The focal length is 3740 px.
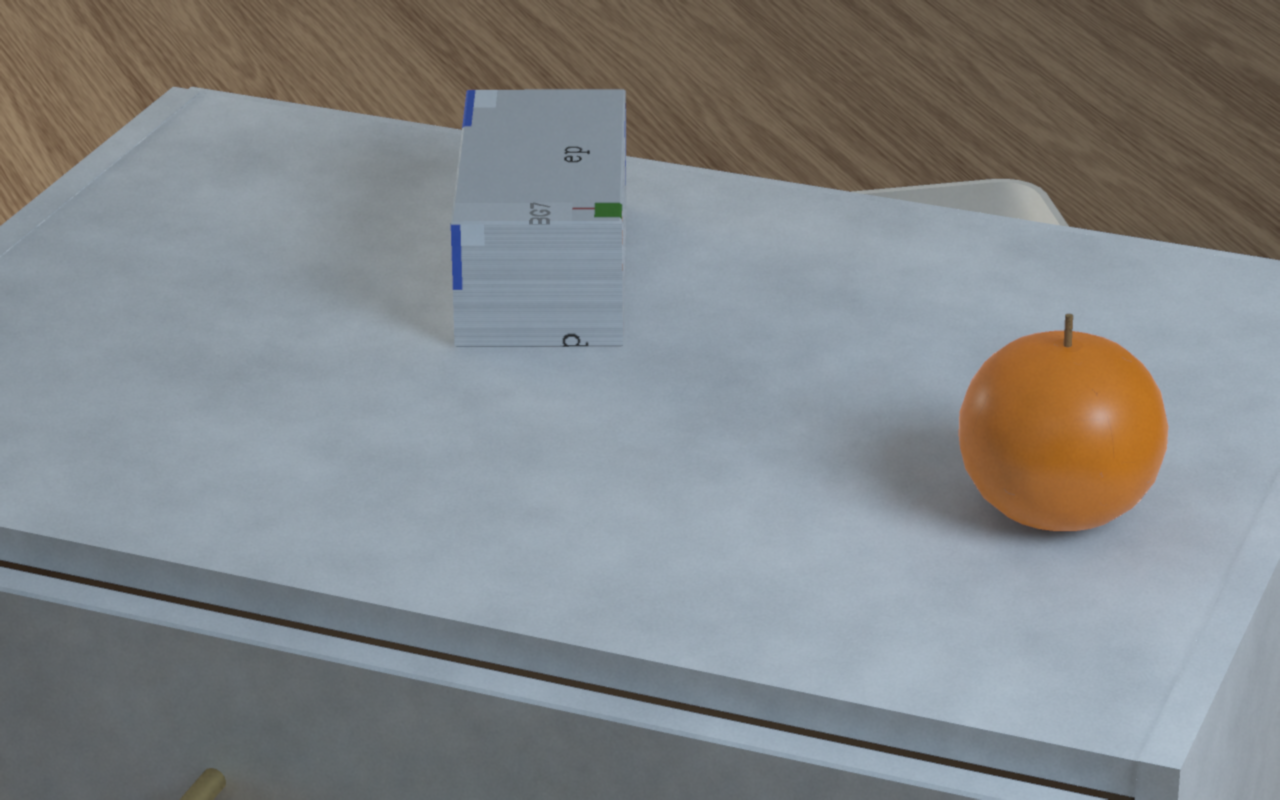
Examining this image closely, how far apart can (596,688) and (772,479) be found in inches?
5.77

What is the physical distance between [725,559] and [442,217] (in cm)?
25.6

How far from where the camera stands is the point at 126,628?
1123 mm

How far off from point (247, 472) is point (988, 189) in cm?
102.9

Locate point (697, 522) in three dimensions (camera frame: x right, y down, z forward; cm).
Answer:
(1.8, 3.7, 113.9)

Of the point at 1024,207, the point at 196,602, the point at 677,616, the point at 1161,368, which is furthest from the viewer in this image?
the point at 1024,207

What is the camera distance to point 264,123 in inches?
55.13

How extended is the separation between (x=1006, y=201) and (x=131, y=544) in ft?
3.557

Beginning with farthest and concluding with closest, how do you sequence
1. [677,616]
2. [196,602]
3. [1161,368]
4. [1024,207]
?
[1024,207] → [196,602] → [1161,368] → [677,616]

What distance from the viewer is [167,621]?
1117mm

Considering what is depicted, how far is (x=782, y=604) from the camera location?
1.097 metres

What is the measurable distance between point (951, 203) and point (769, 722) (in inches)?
36.02

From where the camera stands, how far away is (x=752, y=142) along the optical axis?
90.06 inches

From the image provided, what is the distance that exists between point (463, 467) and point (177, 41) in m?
1.311

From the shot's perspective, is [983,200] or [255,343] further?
[983,200]

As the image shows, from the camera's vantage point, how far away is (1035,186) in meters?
2.128

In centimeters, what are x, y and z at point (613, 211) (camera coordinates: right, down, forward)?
(-0.9, -6.2, 122.4)

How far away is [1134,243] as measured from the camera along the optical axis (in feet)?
4.286

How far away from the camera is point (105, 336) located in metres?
1.249

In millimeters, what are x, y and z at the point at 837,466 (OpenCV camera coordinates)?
(62, 21, 1169)

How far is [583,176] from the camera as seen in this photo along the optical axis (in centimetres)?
124.8

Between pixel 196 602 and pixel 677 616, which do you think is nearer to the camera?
pixel 677 616

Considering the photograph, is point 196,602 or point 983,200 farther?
point 983,200
